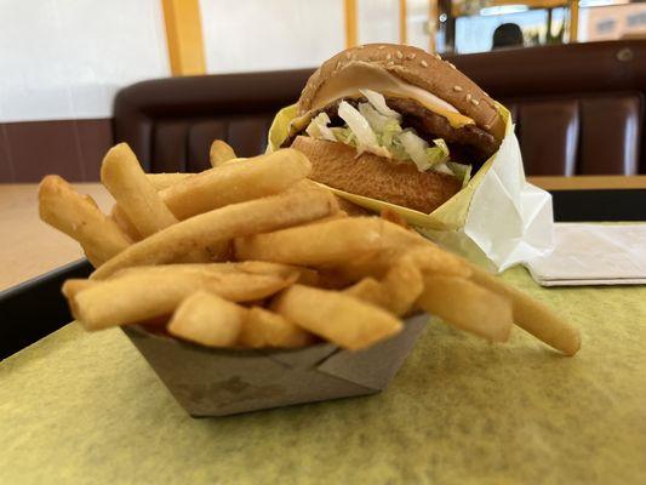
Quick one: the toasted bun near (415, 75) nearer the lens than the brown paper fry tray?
no
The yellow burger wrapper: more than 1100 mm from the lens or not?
no
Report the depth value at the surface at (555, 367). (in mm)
roughly 331 mm
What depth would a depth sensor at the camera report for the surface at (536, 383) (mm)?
roughly 321 mm
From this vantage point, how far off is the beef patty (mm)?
roughly 452 mm
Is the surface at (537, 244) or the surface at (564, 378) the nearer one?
the surface at (564, 378)
